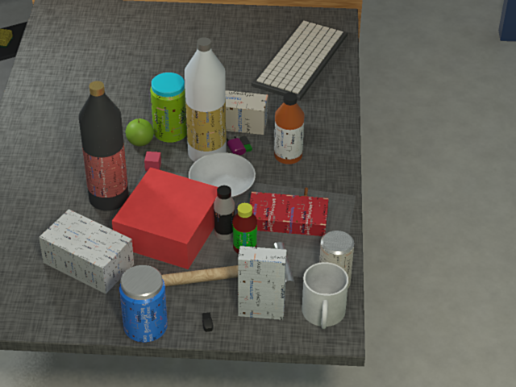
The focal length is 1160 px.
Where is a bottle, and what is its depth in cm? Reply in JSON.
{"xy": [289, 131], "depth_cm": 256.9}
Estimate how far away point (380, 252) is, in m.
3.370
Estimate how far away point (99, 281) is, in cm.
233.0
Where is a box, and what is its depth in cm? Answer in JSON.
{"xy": [168, 217], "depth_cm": 239.8}
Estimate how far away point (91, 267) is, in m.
2.313
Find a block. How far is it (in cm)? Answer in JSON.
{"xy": [152, 160], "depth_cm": 259.3}
